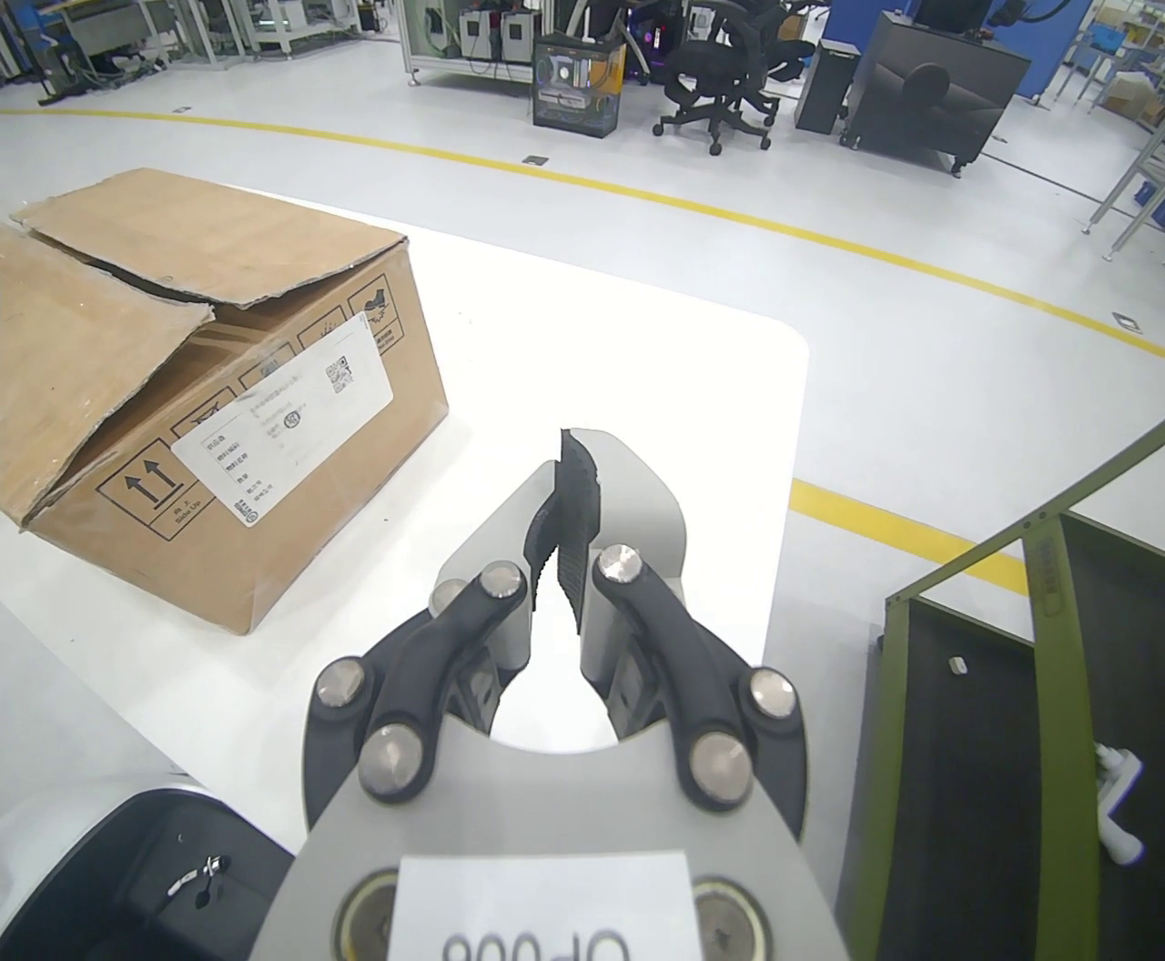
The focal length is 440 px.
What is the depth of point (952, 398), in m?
1.351
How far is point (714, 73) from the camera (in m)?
2.366
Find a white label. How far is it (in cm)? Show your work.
Pixel: (281, 415)
Edges: (207, 489), (380, 359)
Size in pixels = √((380 - 207)² + (489 - 359)²) = 216 px
Physical size ≈ 12.9 cm
Depth = focal length × physical size / size in pixels = 440 × 12.9 / 216 = 26.3 cm
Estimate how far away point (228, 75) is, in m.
3.192
